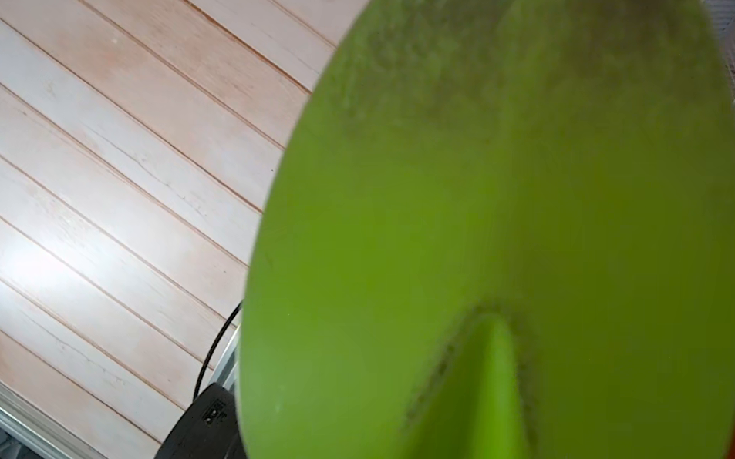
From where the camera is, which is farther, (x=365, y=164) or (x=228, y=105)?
(x=228, y=105)

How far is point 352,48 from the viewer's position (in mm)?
66

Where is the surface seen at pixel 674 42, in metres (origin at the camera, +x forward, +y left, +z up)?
(0.062, -0.035, 0.020)

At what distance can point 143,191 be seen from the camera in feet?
2.108

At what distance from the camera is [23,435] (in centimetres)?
69.0

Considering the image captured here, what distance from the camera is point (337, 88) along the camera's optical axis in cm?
6.6

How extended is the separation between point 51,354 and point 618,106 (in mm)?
800

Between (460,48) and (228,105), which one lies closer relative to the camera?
(460,48)

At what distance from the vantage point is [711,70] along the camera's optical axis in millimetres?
62

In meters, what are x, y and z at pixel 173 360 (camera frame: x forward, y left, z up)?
(0.658, 0.250, -0.160)

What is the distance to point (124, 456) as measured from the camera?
691 mm

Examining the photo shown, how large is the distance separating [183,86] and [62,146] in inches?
6.92

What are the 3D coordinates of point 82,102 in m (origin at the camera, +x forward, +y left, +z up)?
(0.646, 0.335, 0.134)

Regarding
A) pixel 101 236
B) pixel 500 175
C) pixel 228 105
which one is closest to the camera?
pixel 500 175

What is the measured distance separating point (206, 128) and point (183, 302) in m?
0.198

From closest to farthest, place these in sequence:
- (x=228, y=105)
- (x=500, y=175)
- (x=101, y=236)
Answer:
1. (x=500, y=175)
2. (x=228, y=105)
3. (x=101, y=236)

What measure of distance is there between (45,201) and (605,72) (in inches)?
29.33

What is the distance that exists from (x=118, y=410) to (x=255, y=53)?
467 mm

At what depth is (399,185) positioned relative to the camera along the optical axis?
0.208 feet

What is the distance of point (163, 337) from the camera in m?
0.658

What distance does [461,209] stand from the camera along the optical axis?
0.062 m

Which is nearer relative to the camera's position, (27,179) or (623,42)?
(623,42)
